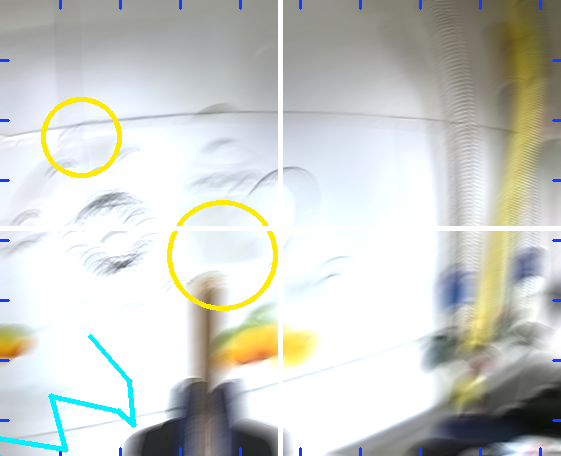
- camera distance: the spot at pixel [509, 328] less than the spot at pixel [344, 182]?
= no
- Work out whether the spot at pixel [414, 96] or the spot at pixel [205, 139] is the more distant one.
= spot at pixel [414, 96]
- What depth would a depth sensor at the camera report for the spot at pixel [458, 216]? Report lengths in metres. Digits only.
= 0.473
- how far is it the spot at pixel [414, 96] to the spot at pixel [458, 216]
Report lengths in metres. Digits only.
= 0.150
